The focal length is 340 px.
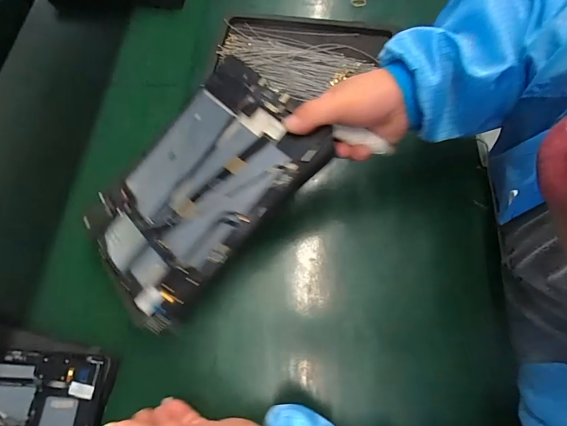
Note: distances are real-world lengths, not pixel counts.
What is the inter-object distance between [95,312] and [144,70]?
32.6cm

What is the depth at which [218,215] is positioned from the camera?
0.314 m

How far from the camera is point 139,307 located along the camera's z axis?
317 millimetres

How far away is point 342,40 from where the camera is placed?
18.54 inches

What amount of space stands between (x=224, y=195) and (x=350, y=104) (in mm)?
137

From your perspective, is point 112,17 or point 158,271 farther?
point 112,17

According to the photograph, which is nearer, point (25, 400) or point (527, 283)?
point (527, 283)

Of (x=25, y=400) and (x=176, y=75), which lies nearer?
(x=25, y=400)

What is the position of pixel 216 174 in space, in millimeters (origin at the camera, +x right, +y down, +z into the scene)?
(-63, -36, 325)

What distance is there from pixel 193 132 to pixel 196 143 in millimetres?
15

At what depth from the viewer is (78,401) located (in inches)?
12.60

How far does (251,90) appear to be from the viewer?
13.16 inches

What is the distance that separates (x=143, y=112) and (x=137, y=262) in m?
0.265

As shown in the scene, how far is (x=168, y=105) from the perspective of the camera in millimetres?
504

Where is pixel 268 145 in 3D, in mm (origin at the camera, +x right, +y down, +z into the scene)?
(-14, -62, 314)

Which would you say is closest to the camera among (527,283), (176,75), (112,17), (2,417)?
(527,283)

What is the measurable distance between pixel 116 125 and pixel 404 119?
0.407m

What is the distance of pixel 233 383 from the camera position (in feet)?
1.177

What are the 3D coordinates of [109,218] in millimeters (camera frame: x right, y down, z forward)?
(-181, 6, 356)

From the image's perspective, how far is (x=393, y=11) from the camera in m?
0.518

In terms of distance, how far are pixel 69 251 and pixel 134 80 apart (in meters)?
0.259

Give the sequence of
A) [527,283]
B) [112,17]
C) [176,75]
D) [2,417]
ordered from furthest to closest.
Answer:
1. [112,17]
2. [176,75]
3. [2,417]
4. [527,283]

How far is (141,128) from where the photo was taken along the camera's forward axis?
1.657ft
